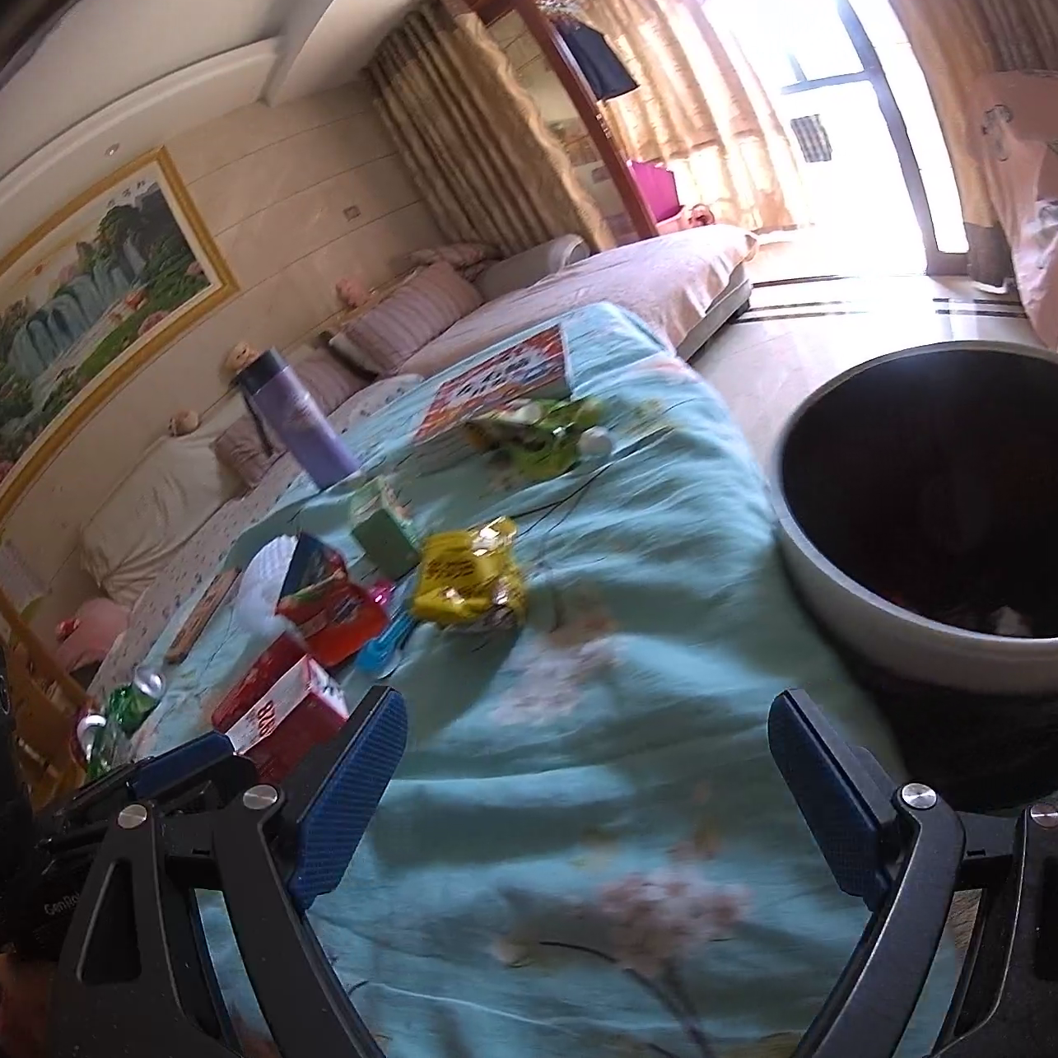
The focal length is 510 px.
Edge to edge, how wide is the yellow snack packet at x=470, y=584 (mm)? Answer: 49
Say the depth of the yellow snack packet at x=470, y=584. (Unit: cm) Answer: 23.3
